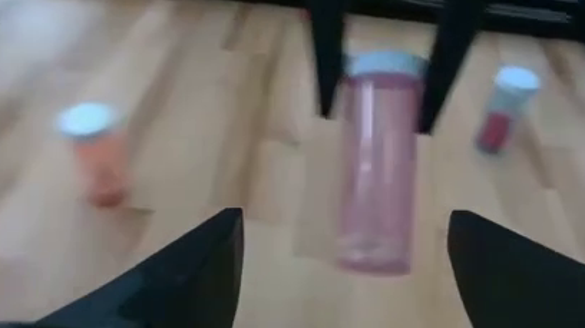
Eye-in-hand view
Does the width of the small pink-pill medicine bottle at (x=383, y=85) exceed 4 cm? Reply YES or NO. NO
What distance separates the small pink-pill medicine bottle at (x=383, y=85) from the camera? ~12.8 cm
In the real world, how long is the small pink-pill medicine bottle at (x=383, y=85)? ~6.2 cm
